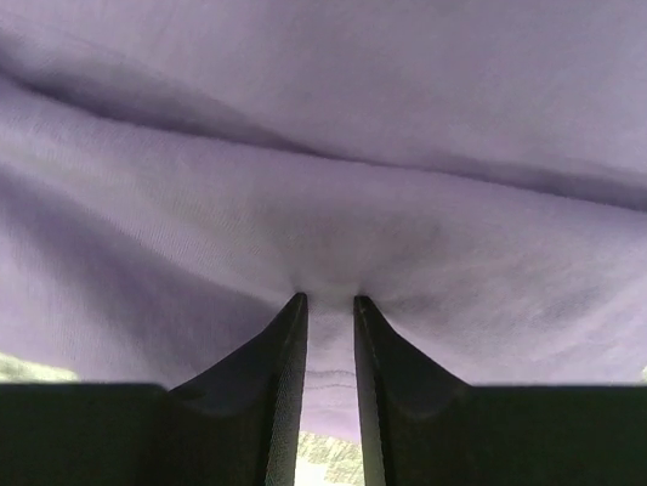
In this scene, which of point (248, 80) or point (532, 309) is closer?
point (248, 80)

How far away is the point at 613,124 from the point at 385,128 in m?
0.048

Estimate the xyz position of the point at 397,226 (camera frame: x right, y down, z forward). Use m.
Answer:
(0.019, -0.004, 0.122)

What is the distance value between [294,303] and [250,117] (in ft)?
0.169

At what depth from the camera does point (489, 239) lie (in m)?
0.122

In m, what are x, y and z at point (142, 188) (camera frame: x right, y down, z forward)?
(-0.044, -0.013, 0.118)

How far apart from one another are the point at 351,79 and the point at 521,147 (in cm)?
4.1

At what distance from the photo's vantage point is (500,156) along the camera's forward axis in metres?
0.108

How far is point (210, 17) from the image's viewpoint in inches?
3.66

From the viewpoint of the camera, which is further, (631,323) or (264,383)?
(631,323)

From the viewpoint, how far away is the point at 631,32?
0.283ft

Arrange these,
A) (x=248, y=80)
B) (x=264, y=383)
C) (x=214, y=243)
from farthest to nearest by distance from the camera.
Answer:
1. (x=214, y=243)
2. (x=248, y=80)
3. (x=264, y=383)

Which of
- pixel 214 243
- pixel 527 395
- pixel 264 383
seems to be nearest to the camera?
pixel 527 395

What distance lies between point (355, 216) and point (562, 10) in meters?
0.062

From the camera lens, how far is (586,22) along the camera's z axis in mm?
86

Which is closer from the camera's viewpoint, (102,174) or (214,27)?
(214,27)

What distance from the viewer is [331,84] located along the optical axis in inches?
3.95

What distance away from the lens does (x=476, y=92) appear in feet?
0.321

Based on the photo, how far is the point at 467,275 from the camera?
13.2cm

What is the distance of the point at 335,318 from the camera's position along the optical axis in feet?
0.495

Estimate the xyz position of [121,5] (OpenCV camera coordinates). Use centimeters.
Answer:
(-3.9, -4.6, 9.3)

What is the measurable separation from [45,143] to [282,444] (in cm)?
8.6

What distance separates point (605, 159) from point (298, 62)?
7.1cm
